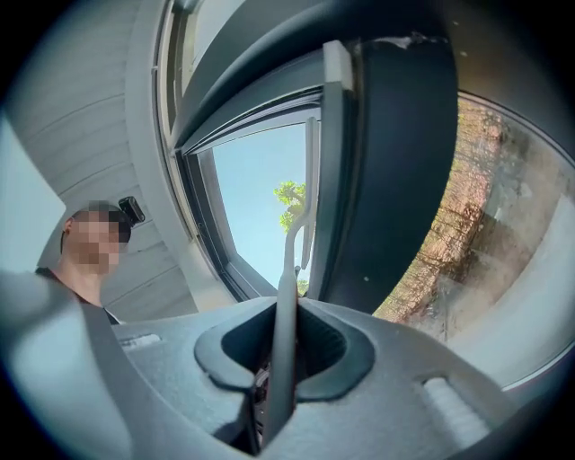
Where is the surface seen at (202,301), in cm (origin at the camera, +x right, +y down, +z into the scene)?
(-53.9, 43.7, 71.6)

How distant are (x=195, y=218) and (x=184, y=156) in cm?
32.2

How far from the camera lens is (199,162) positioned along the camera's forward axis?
1.901 ft

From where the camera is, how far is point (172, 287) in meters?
1.516

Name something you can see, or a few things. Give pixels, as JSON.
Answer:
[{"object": "handle", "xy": [285, 296]}]

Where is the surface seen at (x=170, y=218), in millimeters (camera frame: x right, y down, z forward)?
(-1180, -130, 1104)

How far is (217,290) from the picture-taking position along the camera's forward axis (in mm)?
793

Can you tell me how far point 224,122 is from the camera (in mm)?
160

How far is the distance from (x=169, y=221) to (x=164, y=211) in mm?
112

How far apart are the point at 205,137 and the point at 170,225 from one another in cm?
138.1

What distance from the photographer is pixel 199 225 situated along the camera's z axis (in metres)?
0.679

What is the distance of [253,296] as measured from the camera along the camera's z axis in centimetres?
70.2

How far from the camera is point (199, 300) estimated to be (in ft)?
2.358

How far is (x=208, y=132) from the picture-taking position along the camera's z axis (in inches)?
8.22
